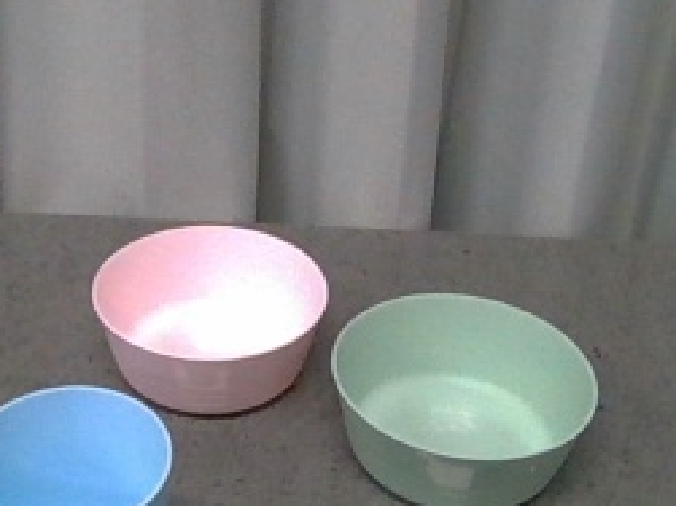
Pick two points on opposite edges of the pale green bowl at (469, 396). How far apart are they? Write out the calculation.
True span ≈ 11.8 cm
Edges: (343, 403), (596, 403)
Apparent span = 596 − 343 = 253 px
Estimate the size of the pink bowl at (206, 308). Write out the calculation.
True span ≈ 11.4 cm
Edges: (100, 320), (319, 320)
Apparent span = 319 − 100 = 219 px
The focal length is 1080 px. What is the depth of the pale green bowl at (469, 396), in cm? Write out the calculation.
Depth = focal length × true span / apparent span = 1080 × 11.8 / 253 = 50.4 cm
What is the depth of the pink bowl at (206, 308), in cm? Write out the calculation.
Depth = focal length × true span / apparent span = 1080 × 11.4 / 219 = 56.2 cm
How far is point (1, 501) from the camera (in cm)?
41.3
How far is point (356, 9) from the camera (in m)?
0.635
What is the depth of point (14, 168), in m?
0.723
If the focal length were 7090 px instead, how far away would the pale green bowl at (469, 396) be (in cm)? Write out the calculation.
Depth = focal length × true span / apparent span = 7090 × 11.8 / 253 = 330.7 cm
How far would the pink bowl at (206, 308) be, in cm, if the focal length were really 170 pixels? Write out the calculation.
Depth = focal length × true span / apparent span = 170 × 11.4 / 219 = 8.8 cm
